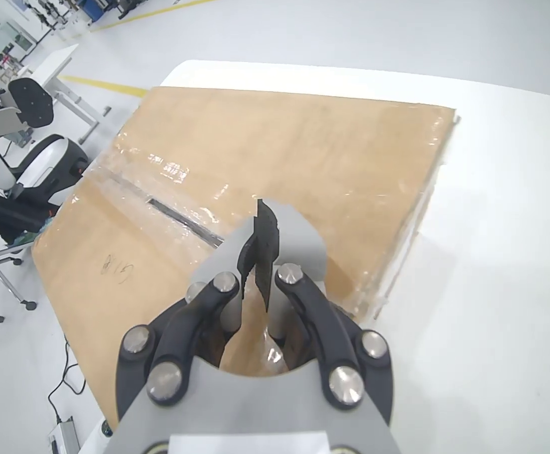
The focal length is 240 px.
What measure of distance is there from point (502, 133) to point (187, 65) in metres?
0.721

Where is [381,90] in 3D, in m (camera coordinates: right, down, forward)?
(0.152, -0.197, 0.339)

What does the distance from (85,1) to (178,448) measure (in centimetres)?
688.5

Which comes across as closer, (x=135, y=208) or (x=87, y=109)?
(x=135, y=208)

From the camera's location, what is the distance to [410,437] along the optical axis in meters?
0.197

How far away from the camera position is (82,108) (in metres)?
1.667

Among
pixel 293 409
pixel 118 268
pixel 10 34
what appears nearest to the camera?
pixel 293 409

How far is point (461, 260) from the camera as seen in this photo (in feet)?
0.756

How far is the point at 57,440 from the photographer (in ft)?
3.046

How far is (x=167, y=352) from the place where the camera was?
62 mm

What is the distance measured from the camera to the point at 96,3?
4.014 metres

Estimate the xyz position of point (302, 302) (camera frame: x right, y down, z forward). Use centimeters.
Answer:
(0.8, 2.4, 7.7)

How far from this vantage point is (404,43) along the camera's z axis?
3.799 feet

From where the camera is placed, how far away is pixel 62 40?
4.022 metres

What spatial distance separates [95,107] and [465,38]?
10.504 ft

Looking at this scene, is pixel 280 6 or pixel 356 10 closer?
pixel 356 10

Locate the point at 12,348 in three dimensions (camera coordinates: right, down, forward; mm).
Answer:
(-1664, 776, 1340)

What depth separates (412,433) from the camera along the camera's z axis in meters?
0.198

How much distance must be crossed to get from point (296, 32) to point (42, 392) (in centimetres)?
261.9

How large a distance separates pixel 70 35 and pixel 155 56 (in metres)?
3.845

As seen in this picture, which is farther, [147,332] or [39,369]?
[39,369]

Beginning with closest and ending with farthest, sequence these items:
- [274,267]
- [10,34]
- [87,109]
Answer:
[274,267]
[87,109]
[10,34]

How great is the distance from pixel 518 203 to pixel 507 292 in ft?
0.289
